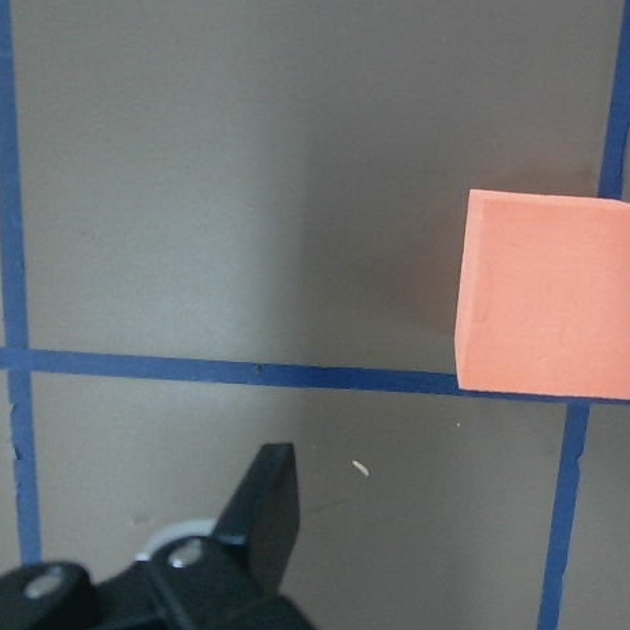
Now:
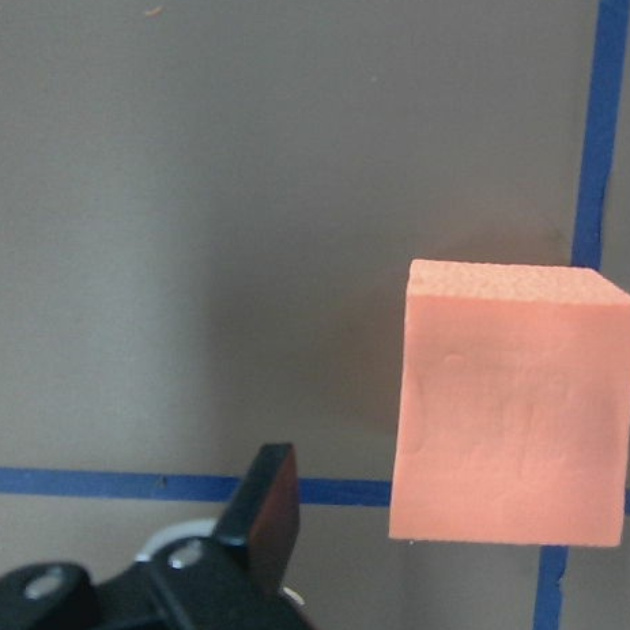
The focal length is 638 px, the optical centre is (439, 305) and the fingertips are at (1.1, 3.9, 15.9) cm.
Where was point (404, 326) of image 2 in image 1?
[466, 236]
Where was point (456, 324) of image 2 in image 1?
[517, 223]
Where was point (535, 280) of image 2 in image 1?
[572, 200]
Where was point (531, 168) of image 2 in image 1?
[568, 115]
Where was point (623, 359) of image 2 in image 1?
out of view
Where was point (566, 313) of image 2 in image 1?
[601, 216]
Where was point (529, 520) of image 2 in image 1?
[567, 376]
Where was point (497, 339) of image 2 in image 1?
[547, 235]
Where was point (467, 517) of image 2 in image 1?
[519, 373]
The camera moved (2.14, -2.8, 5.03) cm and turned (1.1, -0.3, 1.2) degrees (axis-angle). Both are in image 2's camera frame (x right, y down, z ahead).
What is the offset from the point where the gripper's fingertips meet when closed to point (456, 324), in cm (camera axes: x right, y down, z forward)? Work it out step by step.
In image 1: (517, 223)
Lens distortion: small
With the camera's turn undone = (517, 223) rotated by (-1.1, 0.3, -1.2) degrees = (519, 234)
Shift in y = 234 - 324 = -90 px
Pixels from centre = 234 - 305 = -71 px
Depth = (focal length * move down - pixels from centre * move ahead) / shift = (638 * (-2.8) - (-71) * 5.03) / (-90) = (-1786.4 - (-357.13)) / (-90) = -1429.27 / (-90) = 15.9 cm
Right of the camera = (x - centre x) * depth / focal length = (456 - 439) * 15.9 / 638 = 0.4 cm
Down from the camera = (y - centre y) * depth / focal length = (324 - 305) * 15.9 / 638 = 0.5 cm
Offset = (right, down, depth) - fingertips = (0.4, 0.5, 15.9) - (1.1, 3.9, 15.9) = (-0.7, -3.4, 0.0) cm
Between the fingers? no
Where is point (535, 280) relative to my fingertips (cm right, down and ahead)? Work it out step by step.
In image 1: (572, 200)
Lens distortion: small
With the camera's turn undone = (572, 200) rotated by (-1.1, 0.3, -1.2) degrees = (573, 210)
Shift in y = 210 - 280 = -70 px
Pixels from centre = 210 - 305 = -95 px
Depth = (focal length * move down - pixels from centre * move ahead) / shift = (638 * (-2.8) - (-95) * 5.03) / (-70) = (-1786.4 - (-477.85)) / (-70) = -1308.55 / (-70) = 18.7 cm
Right of the camera = (x - centre x) * depth / focal length = (535 - 439) * 18.7 / 638 = 2.8 cm
Down from the camera = (y - centre y) * depth / focal length = (280 - 305) * 18.7 / 638 = -0.7 cm
Offset = (right, down, depth) - fingertips = (2.8, -0.7, 18.7) - (1.1, 3.9, 15.9) = (1.7, -4.6, 2.8) cm
Between the fingers? no
